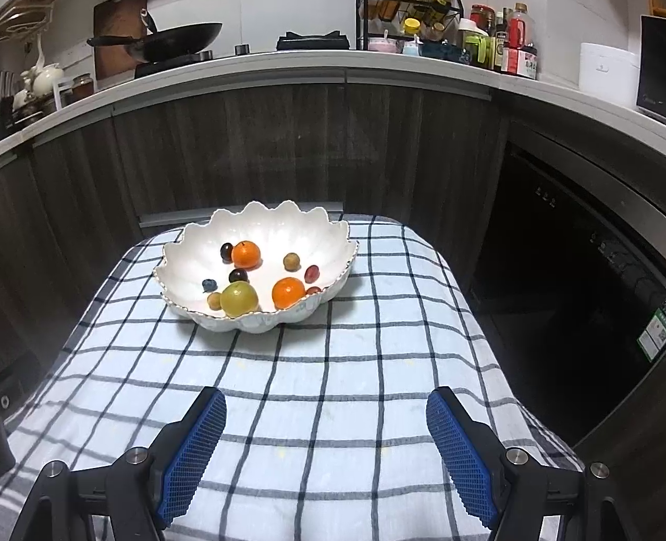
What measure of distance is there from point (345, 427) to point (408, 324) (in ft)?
0.533

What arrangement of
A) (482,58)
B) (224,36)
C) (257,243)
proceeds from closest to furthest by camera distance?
(257,243)
(482,58)
(224,36)

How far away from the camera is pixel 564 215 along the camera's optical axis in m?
0.490

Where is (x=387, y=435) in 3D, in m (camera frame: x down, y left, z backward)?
(0.157, -0.053, -0.276)

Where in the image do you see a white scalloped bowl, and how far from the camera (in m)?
(280, 230), 0.543 m

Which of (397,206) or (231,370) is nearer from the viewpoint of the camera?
(231,370)

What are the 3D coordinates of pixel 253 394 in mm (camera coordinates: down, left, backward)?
(131, 85, -317)

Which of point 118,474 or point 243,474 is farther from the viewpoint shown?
point 243,474

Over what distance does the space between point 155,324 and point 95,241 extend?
69.0 centimetres

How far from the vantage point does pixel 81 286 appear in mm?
925

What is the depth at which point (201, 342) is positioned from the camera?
379 mm

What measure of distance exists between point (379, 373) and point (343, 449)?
0.099m

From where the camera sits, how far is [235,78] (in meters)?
0.615

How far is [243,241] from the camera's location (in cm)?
49.5

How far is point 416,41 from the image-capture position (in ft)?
2.579

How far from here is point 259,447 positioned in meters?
0.266

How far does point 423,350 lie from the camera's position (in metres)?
0.359

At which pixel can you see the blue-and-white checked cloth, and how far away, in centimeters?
[322, 386], 32.8 centimeters

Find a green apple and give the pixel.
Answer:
(238, 298)

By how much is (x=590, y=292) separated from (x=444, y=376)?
0.354 metres
